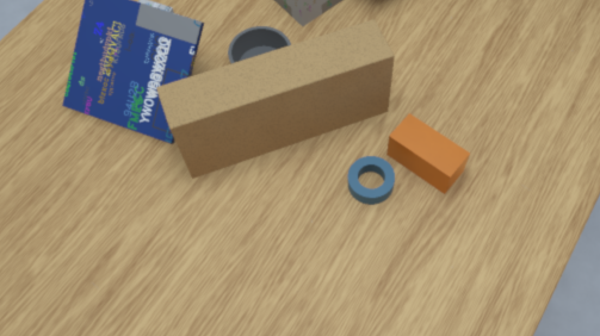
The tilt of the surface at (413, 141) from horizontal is 0 degrees.
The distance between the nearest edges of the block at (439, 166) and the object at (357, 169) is 0.016 meters.
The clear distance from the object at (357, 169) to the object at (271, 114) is 0.058 meters.
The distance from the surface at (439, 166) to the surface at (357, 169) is 0.096 meters.
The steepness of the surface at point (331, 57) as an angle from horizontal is 0 degrees.
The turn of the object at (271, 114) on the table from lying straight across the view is 20 degrees.
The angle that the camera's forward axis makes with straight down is 29 degrees.
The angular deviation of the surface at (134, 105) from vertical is 53 degrees.
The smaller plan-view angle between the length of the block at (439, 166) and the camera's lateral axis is 41 degrees.
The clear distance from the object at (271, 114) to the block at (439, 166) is 0.037 meters.
